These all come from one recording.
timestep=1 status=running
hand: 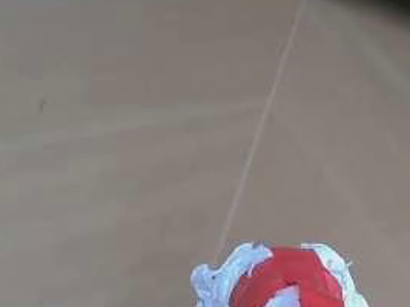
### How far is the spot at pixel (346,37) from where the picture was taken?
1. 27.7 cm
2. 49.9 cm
2

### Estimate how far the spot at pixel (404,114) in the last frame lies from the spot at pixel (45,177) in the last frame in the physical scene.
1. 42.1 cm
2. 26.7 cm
2

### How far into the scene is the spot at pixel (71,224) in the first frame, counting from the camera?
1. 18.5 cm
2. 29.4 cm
2

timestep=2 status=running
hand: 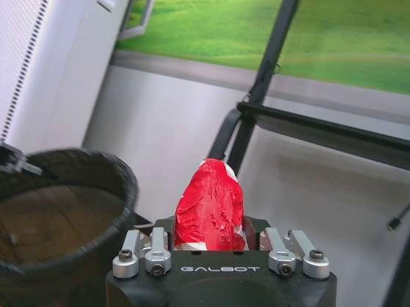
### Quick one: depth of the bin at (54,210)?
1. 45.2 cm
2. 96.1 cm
1

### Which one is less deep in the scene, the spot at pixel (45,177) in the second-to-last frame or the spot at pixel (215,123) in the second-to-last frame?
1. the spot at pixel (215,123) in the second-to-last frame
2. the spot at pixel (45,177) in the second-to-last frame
2

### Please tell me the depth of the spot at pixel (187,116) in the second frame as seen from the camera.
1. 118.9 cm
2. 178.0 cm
1

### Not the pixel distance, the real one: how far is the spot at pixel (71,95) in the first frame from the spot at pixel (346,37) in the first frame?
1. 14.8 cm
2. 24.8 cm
2

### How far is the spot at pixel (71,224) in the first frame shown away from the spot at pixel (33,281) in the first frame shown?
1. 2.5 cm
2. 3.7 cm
2

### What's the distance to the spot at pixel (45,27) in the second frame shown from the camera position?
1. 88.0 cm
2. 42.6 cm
1

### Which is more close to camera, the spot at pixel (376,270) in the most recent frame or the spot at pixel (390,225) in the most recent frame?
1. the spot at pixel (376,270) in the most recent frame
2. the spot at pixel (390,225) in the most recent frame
2

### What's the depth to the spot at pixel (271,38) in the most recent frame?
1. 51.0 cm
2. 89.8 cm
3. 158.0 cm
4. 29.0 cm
2

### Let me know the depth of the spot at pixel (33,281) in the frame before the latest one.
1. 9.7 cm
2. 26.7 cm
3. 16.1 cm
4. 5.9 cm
2

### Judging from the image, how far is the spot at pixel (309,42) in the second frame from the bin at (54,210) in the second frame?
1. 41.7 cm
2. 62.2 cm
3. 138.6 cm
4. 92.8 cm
4

